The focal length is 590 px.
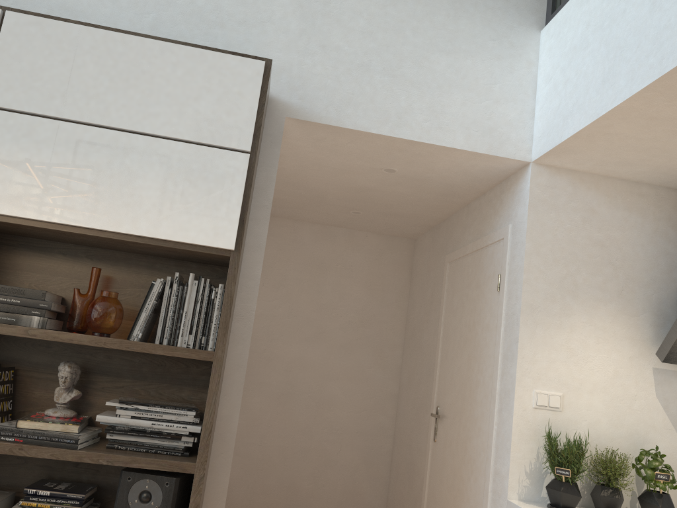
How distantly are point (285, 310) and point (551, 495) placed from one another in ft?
8.19

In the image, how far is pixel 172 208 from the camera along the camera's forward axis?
2.19 metres

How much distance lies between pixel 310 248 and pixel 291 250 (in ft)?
0.50

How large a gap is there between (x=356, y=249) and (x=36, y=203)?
2.86m

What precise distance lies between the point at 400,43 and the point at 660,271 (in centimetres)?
168

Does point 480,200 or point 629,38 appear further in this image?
point 480,200

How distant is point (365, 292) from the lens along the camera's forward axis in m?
4.65

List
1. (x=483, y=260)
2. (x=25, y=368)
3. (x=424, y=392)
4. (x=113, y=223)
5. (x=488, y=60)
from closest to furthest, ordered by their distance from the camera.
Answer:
(x=113, y=223) < (x=25, y=368) < (x=488, y=60) < (x=483, y=260) < (x=424, y=392)

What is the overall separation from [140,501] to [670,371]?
7.86 ft

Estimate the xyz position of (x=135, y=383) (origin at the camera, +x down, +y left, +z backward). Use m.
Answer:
(0.53, 0.83, -2.38)

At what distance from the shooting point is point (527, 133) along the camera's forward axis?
2858 mm

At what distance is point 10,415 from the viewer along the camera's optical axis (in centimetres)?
226

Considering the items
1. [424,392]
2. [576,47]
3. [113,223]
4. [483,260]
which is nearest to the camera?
[113,223]

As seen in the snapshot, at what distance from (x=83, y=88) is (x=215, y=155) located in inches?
21.6

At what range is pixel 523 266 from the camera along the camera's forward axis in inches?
108

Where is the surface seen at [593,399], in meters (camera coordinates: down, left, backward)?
(0.67, -1.17, -2.69)

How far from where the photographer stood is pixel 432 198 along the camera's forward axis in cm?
361

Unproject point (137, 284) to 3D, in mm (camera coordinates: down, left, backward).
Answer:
(126, 840, -2447)

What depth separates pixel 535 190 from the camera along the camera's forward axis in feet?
9.24

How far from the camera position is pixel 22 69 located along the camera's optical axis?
219 cm

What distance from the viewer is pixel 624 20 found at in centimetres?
222

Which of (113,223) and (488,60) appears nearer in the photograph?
(113,223)

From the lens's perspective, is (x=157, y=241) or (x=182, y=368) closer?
(x=157, y=241)
